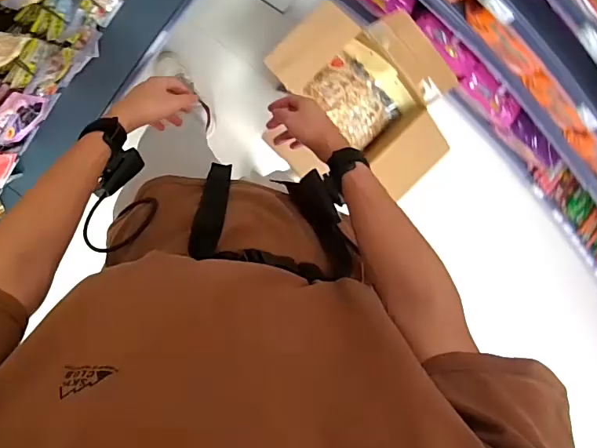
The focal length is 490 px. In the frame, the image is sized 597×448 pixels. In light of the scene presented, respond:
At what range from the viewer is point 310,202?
61.5cm

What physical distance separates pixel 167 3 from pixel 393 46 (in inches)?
25.45

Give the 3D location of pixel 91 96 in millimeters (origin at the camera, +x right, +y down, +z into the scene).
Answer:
(-542, -345, 1179)

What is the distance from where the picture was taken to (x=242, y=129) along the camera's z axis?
4.860ft

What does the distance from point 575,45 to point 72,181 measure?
3.119 ft

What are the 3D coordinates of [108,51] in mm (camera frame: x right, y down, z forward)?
(-512, -486, 1217)

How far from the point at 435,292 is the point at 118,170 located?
14.95 inches

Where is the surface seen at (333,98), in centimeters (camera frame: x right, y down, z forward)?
(9.3, -30.4, 116.9)

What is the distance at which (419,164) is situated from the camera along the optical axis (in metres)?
1.178

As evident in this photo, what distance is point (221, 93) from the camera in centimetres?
142.5

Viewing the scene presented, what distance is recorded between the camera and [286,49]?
3.475ft

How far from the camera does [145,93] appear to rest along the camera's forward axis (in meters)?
0.581

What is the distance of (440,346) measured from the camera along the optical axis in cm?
37.6

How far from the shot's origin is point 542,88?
104.1cm

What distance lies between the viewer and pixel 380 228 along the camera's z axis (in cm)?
50.4
